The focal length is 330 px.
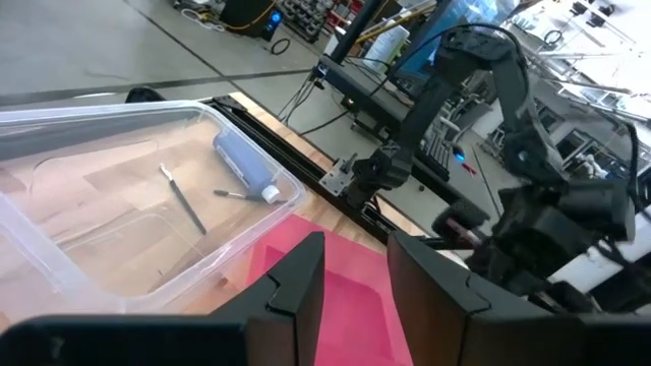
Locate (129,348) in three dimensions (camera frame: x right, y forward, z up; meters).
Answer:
(-0.021, 0.035, -0.018)

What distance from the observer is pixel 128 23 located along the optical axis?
2816 mm

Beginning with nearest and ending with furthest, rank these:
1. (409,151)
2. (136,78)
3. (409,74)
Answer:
(409,151) < (409,74) < (136,78)

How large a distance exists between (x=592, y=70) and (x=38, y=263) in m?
6.215

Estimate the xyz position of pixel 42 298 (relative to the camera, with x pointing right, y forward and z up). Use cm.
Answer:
(-25.5, 29.1, -10.0)

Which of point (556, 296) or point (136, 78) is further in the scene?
point (136, 78)

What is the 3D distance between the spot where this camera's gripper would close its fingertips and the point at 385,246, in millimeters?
604

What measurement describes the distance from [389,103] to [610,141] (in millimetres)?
5272

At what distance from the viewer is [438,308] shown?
0.070 m

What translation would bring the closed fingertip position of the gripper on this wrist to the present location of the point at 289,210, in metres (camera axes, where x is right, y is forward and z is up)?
(-0.050, 0.232, -0.007)

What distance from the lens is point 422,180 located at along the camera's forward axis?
1.119 meters

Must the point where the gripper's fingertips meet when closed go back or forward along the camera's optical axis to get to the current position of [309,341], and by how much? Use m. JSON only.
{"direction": "back", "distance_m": 0.034}

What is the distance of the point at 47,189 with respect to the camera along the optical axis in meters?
0.369

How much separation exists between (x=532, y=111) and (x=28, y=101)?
2120 mm

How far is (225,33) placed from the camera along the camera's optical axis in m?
4.074

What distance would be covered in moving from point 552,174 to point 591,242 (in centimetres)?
10.2

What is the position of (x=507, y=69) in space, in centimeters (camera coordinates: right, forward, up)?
(27.5, 50.2, 17.9)

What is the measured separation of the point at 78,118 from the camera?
0.277 metres

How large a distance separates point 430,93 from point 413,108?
4.1 centimetres

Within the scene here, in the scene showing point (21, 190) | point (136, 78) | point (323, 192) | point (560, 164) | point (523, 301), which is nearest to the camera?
point (523, 301)

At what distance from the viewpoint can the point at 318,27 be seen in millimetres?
5625

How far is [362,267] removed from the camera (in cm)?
54.5

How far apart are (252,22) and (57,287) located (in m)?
4.883

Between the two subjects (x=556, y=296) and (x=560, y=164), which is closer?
(x=556, y=296)

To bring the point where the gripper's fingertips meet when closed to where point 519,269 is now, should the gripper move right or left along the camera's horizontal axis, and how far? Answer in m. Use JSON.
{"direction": "right", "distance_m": 0.207}

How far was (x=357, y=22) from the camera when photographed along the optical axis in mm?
1093
